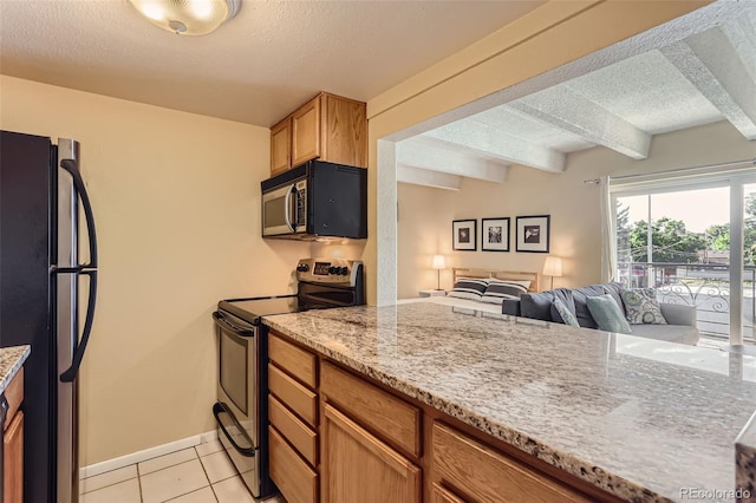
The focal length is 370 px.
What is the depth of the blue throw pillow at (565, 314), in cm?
280.1
